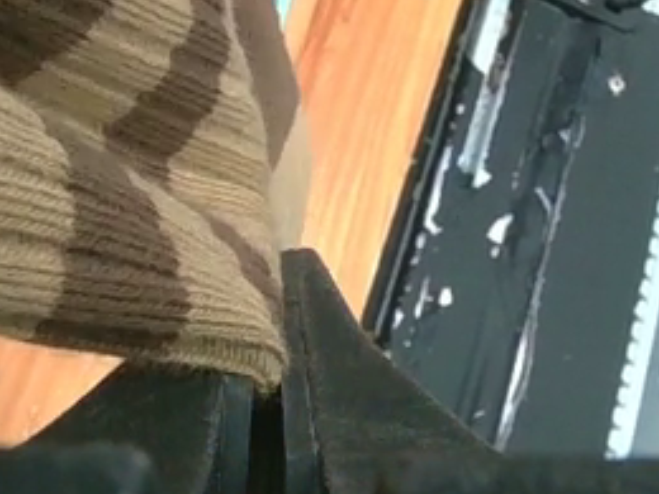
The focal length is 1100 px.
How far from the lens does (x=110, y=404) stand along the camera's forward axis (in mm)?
90

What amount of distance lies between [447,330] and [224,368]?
0.421 m

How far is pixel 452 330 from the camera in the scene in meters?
0.513

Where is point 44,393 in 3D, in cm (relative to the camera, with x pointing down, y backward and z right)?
(5.8, -44.6, -11.5)

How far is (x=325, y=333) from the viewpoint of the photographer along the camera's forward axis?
0.108 metres

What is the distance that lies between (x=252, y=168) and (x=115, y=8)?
2.7 centimetres

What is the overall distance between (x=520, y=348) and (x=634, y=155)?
0.402 ft

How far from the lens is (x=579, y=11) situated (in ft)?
1.852

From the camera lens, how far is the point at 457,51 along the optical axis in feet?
1.798

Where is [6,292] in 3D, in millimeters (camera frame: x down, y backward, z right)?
(3, -77, -23)

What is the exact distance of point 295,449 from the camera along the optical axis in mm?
83

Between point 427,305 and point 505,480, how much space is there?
47.7 cm

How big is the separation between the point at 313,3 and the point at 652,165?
0.194 m

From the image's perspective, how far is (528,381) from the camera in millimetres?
517

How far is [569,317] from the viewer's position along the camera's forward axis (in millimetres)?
532

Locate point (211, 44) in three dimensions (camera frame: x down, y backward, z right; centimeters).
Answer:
(-1.9, -10.0, -1.1)

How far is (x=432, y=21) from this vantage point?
0.540 meters
